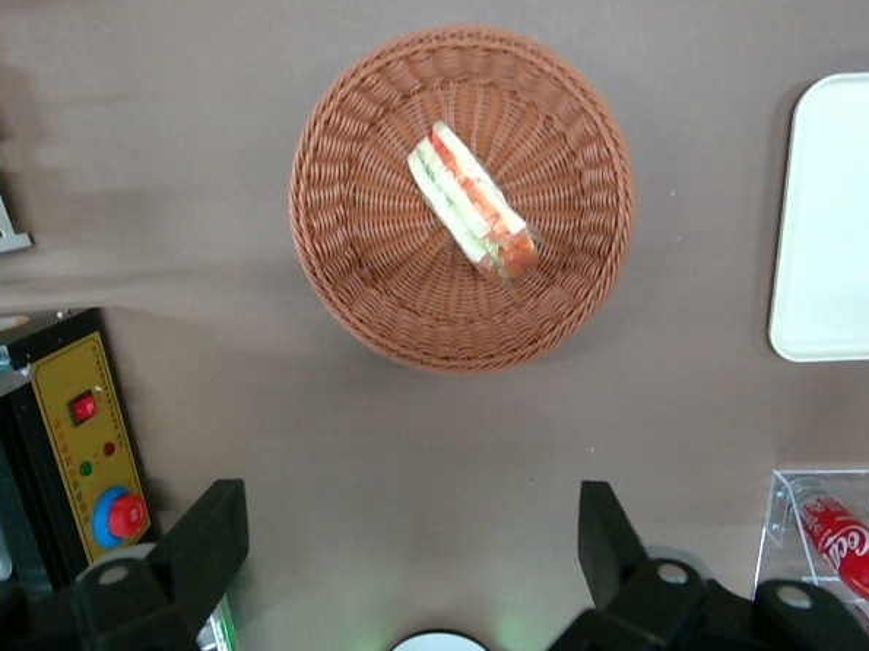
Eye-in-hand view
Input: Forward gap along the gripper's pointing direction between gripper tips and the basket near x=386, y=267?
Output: About 38.7 cm.
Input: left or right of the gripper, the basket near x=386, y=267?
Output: Left.
